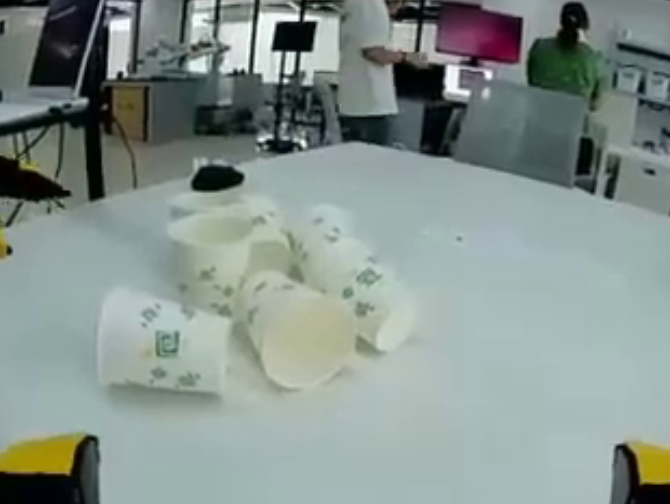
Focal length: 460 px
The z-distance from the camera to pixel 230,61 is 537.5 cm.
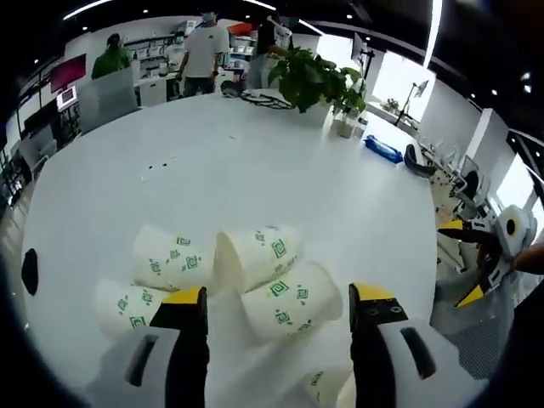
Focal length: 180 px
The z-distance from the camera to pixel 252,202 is 30.1 cm.
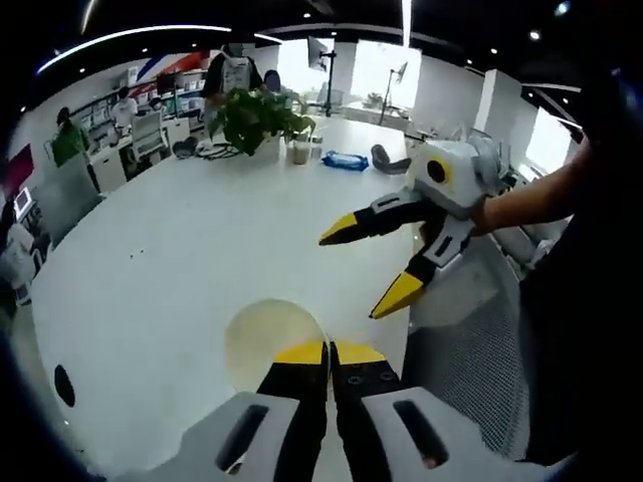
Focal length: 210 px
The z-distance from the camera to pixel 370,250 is 45.3 cm.
